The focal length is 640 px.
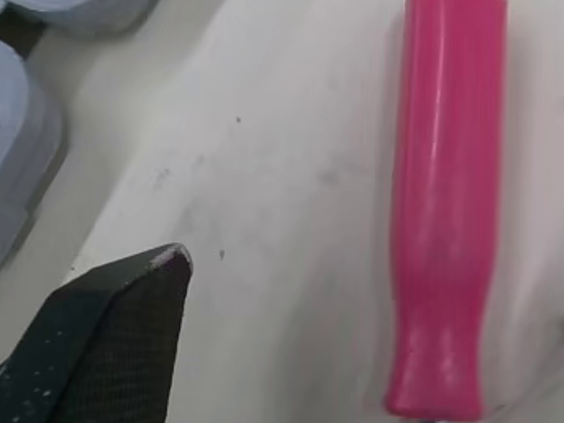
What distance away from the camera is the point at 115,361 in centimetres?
7.4

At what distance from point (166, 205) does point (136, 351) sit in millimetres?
61

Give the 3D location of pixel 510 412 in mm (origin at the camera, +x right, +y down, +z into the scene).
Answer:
(44, 39, 119)

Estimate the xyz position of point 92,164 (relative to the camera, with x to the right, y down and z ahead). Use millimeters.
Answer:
(-40, -10, 143)

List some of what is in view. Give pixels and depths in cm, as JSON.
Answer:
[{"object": "pink screwdriver", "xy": [445, 187], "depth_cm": 11.4}]

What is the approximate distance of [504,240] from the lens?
12.5 cm

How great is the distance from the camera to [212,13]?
145 mm

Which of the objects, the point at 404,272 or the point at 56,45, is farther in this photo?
the point at 56,45

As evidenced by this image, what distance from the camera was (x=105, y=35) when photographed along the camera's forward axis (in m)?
0.148

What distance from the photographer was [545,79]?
129 millimetres

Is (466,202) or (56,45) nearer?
(466,202)

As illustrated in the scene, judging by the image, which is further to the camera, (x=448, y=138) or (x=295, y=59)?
(x=295, y=59)

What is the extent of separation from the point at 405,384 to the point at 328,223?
1.45 inches

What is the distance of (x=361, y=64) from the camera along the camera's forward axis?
0.451 feet

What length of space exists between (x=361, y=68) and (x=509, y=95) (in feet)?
0.105

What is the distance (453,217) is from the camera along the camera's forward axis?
114mm

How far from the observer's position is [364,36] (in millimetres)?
138

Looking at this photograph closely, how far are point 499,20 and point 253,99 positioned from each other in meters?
0.054
